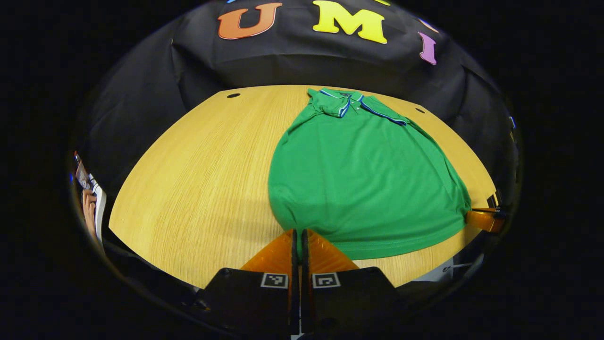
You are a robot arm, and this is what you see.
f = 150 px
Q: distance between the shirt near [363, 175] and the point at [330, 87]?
21.1 inches
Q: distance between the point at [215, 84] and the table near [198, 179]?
27.5 inches
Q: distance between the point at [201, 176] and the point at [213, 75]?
27.5 inches
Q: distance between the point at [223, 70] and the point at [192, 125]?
18.7 inches
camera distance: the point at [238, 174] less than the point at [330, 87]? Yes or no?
yes
